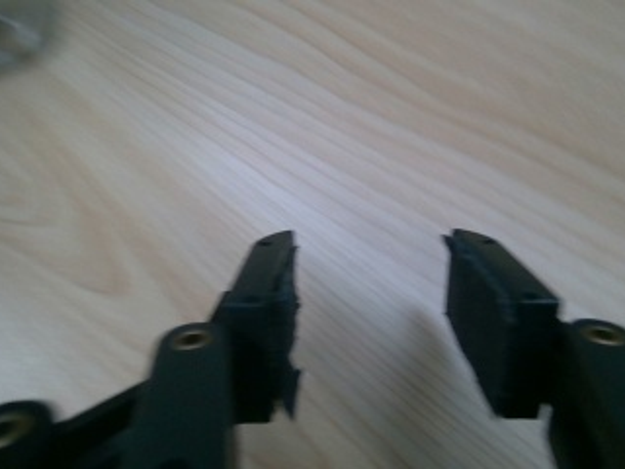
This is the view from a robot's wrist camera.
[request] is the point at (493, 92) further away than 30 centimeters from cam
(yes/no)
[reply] No
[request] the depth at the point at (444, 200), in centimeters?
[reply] Roughly 13.9 centimeters
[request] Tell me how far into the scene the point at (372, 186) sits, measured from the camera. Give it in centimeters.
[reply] Roughly 14.3 centimeters
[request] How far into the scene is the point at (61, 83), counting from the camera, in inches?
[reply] Roughly 6.8 inches
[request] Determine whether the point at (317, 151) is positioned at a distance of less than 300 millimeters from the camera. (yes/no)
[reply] Yes
